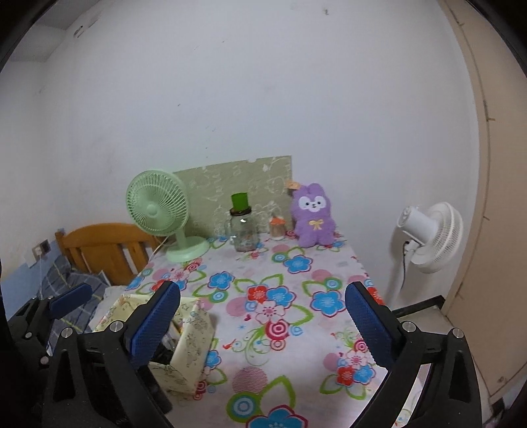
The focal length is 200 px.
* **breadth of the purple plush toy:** 0.12 m
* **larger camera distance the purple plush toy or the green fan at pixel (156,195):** the purple plush toy
